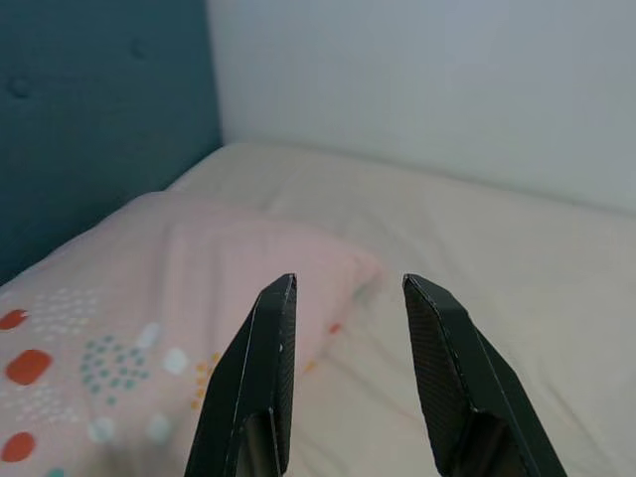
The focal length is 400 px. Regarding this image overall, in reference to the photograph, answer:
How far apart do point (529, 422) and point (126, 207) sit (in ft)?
1.791

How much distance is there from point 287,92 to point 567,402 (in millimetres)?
708

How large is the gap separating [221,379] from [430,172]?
831 millimetres

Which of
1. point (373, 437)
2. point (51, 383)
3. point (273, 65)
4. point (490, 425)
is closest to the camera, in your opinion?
point (490, 425)

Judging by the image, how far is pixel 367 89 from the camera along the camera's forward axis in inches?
31.20

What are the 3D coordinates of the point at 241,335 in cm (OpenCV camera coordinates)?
(-1.6, 2.1, 8.3)

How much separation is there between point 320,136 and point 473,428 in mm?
839

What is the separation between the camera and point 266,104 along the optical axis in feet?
2.853

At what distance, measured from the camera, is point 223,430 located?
0.065 m

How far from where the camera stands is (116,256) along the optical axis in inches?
16.68

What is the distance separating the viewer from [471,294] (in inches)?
22.59

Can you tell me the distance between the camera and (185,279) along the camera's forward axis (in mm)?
407

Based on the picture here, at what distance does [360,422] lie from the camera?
1.390 feet

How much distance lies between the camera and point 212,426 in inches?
2.59

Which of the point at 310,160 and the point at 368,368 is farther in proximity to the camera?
the point at 310,160

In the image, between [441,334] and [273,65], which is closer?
[441,334]

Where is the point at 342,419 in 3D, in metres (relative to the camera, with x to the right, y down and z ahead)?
(0.026, 0.196, 0.425)

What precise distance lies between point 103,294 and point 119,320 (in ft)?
0.126

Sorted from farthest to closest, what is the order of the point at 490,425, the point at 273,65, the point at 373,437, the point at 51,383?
1. the point at 273,65
2. the point at 373,437
3. the point at 51,383
4. the point at 490,425

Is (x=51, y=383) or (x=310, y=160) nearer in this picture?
(x=51, y=383)

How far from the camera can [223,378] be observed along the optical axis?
0.074 m

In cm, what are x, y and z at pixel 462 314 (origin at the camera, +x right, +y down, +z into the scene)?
(3.1, 1.7, 8.6)

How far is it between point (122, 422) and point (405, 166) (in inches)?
27.95
